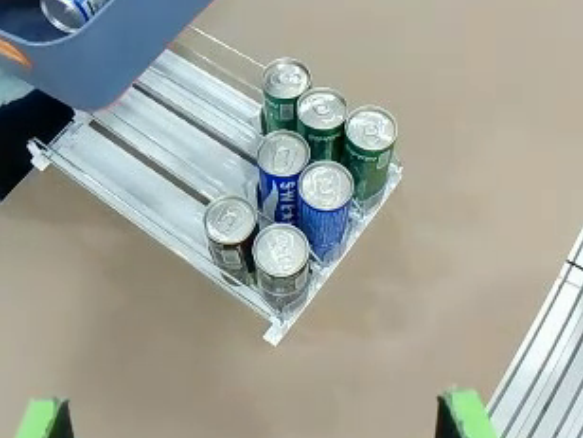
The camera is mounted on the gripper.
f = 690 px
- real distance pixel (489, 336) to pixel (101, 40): 495 millimeters.
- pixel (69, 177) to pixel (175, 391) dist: 295 millimeters.
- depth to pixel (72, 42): 510 millimeters.
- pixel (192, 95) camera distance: 840 millimeters.
